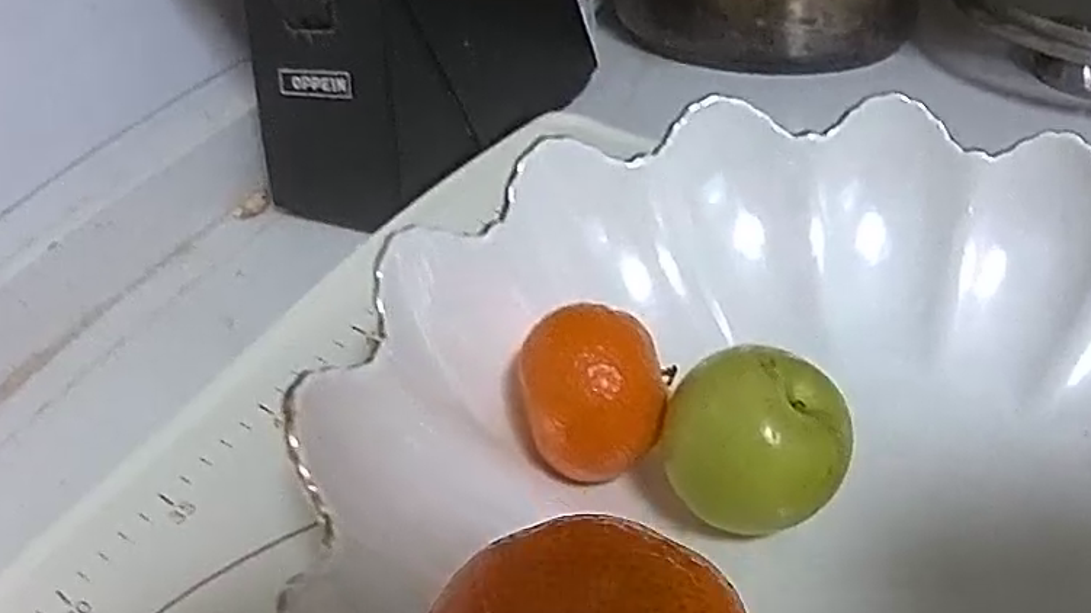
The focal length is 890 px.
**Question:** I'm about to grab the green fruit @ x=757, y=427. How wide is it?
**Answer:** About 0.05m

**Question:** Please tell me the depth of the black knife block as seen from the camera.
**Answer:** About 0.34m

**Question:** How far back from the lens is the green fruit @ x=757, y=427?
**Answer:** About 0.21m

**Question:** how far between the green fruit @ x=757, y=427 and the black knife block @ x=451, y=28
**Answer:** About 0.23m

